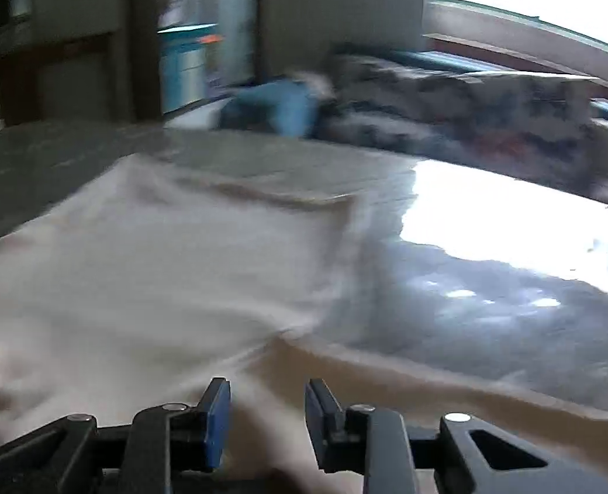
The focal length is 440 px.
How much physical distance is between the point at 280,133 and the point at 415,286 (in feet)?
3.626

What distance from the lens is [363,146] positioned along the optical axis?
1.606 meters

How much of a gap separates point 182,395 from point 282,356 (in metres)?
0.059

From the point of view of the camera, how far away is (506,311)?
0.299 metres

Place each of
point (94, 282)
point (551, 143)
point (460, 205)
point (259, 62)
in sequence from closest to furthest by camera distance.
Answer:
1. point (94, 282)
2. point (460, 205)
3. point (551, 143)
4. point (259, 62)

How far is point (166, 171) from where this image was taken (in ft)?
1.503

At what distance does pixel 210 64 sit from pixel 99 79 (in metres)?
1.403

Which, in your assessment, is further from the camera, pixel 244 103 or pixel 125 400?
pixel 244 103

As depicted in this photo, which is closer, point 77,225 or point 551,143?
point 77,225

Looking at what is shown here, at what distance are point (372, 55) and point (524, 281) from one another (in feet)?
5.706

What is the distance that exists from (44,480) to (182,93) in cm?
351.7

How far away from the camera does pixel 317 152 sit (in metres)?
0.562

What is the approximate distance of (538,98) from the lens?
5.002 ft

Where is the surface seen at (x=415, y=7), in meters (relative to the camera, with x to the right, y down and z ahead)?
(0.529, -1.098, 1.735)

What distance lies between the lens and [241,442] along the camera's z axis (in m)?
0.181

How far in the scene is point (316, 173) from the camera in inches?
19.64

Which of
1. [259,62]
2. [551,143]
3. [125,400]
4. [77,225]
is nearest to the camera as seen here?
[125,400]

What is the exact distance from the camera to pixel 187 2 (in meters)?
3.630

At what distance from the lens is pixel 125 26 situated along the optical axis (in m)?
2.148

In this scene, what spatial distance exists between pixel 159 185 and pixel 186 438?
0.381 m

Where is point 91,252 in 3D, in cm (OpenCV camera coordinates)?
(-17.7, 0.3, 33.5)

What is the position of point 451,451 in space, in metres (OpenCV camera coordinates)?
(0.031, 0.041, 0.079)

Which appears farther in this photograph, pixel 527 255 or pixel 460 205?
pixel 460 205
